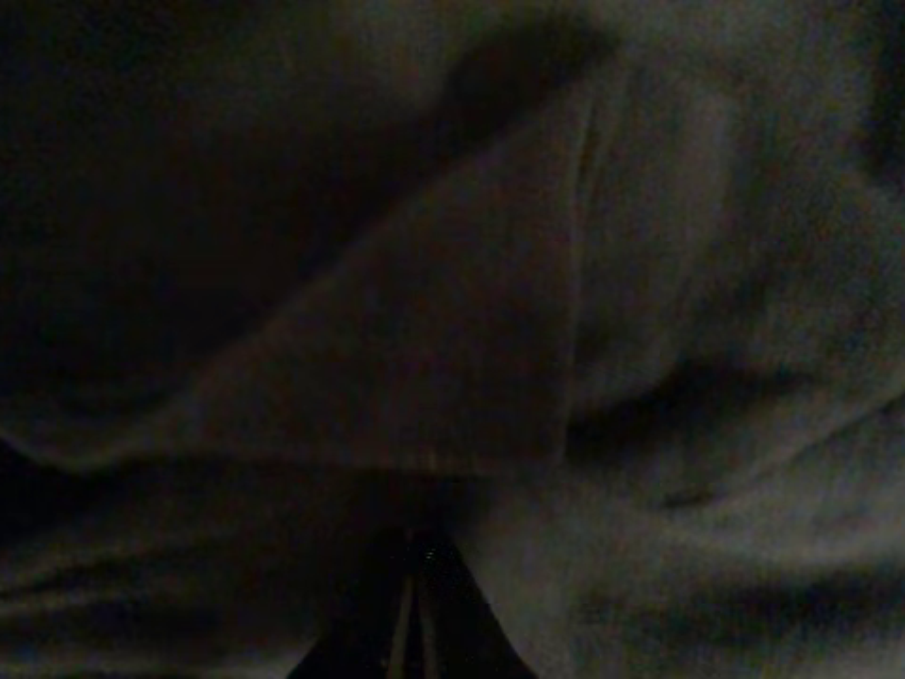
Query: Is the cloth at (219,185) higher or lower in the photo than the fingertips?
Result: higher
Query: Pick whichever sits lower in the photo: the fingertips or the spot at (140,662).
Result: the spot at (140,662)
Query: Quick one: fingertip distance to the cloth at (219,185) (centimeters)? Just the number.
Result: 6.3
